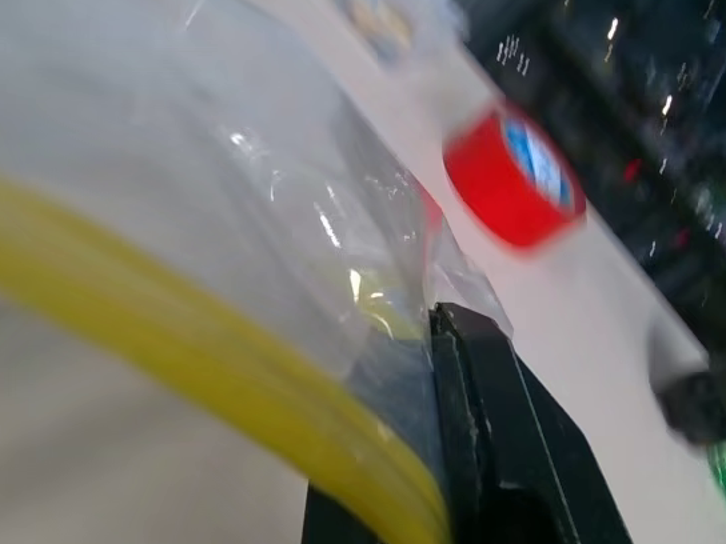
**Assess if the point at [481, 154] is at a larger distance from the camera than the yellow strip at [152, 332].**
Yes

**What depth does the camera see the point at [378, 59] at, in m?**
Around 0.407 m

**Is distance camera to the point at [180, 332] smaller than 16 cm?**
Yes

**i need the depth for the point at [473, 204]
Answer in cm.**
Around 36.6 cm

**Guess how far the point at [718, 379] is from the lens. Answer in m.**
Around 0.373 m

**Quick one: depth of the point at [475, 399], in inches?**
Around 2.6 in

